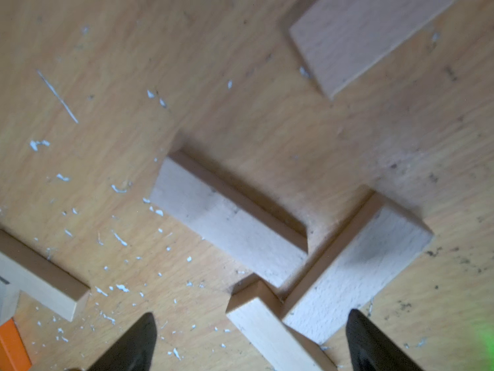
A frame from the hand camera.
How much reach is still needed along the approach axis to get level with the plain wooden block located at x=191, y=193, in centimeters? -> 4.2 centimeters
How far does the hand have to reach forward to get level with the plain plank located at x=345, y=33, in centimeters? -> 3.4 centimeters
Using the camera on the wrist, should the hand be nudged up or down to point right at the plain wooden block located at x=191, y=193? -> up
How far forward of the tool tip is the orange block located at x=3, y=341, along the tool axis, in centimeters? -> 8.2 centimeters
